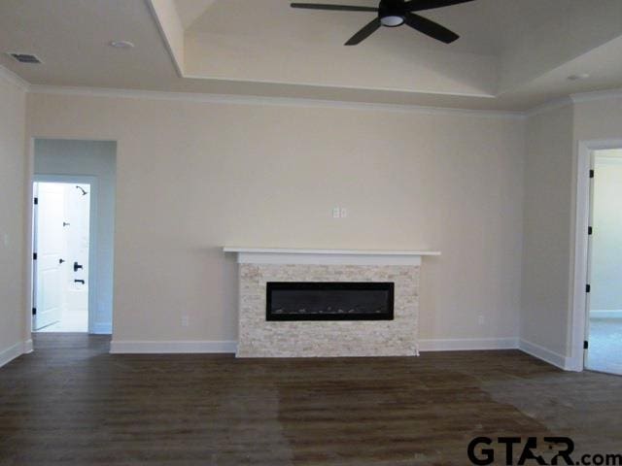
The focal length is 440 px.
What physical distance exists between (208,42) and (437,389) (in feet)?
12.8

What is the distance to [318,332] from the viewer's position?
15.8ft

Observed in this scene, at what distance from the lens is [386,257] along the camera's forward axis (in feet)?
16.1

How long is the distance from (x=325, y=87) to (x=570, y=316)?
3.46 metres

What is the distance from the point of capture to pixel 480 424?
3.25m

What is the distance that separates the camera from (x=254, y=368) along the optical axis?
4.39 metres

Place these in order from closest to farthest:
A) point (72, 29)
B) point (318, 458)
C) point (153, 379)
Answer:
point (318, 458) < point (72, 29) < point (153, 379)

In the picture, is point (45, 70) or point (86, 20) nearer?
point (86, 20)

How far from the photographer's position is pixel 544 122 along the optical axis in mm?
4969

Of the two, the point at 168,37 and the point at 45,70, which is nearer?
the point at 168,37

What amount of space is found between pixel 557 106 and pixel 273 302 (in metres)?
3.72

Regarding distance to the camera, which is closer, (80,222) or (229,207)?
(229,207)

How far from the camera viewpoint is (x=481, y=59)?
4703 mm

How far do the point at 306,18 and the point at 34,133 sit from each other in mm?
3078

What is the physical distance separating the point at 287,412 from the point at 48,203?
483 centimetres

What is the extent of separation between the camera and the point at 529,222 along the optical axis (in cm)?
521

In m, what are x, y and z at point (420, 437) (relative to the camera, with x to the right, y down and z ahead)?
(0.75, 1.41, 3.04)

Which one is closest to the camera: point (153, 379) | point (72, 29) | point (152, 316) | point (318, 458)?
point (318, 458)

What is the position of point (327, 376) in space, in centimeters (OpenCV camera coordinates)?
(15, 137, 422)

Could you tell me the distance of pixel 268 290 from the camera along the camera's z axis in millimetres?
4770

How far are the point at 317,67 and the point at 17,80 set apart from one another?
2.98 m

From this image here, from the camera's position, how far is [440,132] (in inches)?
203

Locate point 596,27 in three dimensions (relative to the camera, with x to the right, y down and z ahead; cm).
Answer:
(217, -156, 336)
